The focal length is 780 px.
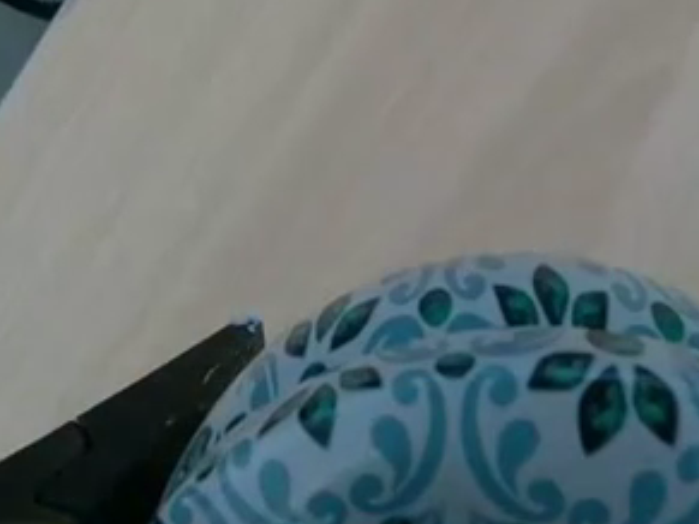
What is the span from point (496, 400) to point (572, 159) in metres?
0.098

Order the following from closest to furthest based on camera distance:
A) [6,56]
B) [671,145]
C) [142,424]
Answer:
[142,424] → [671,145] → [6,56]

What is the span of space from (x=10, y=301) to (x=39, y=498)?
3.68 inches

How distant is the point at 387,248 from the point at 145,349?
0.047 meters

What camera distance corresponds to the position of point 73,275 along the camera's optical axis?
0.147 meters

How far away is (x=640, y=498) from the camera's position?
0.050 metres

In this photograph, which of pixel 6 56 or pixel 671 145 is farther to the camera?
pixel 6 56

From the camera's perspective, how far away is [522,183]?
141 millimetres

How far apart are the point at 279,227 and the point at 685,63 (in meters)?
0.082

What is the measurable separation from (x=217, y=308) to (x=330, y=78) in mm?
48

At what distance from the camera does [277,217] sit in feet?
0.475

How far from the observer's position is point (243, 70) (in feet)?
0.491

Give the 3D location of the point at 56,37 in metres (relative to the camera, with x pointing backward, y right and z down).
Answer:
(-0.155, -0.058, -0.045)

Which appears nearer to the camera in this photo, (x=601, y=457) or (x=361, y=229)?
(x=601, y=457)

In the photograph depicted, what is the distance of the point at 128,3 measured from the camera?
154mm

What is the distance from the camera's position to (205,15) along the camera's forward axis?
15.2 cm

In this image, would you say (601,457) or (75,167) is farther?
(75,167)

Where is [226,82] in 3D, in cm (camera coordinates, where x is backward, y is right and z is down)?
(-15.0, -2.4, -3.5)

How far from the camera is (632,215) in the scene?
0.452 ft

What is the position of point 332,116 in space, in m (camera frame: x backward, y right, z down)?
(-0.146, -0.003, -0.028)

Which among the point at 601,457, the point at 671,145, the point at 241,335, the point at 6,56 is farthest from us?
the point at 6,56

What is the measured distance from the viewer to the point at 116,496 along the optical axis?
6.5 cm
